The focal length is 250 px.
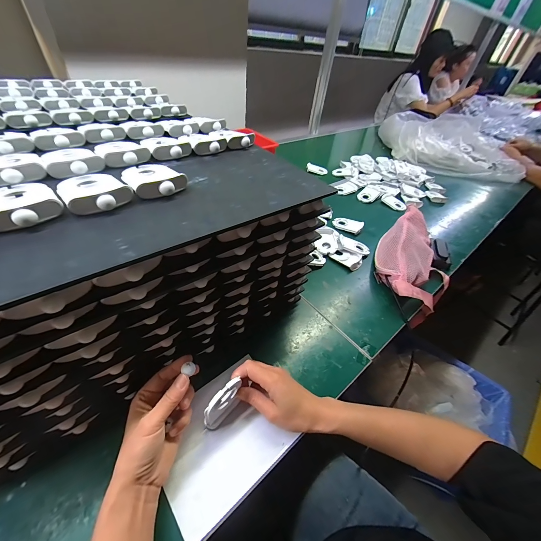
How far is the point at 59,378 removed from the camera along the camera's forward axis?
25.4 cm

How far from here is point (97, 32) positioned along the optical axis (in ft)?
3.180

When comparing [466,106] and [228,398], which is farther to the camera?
[466,106]

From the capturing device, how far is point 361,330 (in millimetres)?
470

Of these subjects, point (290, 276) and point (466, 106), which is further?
point (466, 106)

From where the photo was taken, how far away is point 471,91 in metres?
1.539

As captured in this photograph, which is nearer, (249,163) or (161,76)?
(249,163)

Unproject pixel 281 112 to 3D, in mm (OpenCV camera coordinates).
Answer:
(58, -856, 1328)

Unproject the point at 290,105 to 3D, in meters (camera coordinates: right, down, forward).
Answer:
(0.102, -0.861, 1.283)

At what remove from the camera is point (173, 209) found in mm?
270

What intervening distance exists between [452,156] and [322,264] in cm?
95.9

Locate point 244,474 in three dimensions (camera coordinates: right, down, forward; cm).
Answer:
(-3.2, 25.1, 30.2)

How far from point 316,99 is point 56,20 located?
104.3 cm

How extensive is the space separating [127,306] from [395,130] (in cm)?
135.3

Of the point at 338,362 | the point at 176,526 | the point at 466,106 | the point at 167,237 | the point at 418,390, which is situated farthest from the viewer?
the point at 466,106

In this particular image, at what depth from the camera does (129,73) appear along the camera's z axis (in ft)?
3.569

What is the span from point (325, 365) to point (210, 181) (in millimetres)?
339

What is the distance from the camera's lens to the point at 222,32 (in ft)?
3.501

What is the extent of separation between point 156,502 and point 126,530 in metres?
0.035

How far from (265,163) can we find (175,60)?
1157 mm

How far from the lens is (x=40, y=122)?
1.291ft

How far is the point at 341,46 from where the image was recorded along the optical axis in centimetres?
209.3

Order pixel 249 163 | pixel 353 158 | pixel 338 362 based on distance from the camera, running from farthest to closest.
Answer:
pixel 353 158 → pixel 338 362 → pixel 249 163
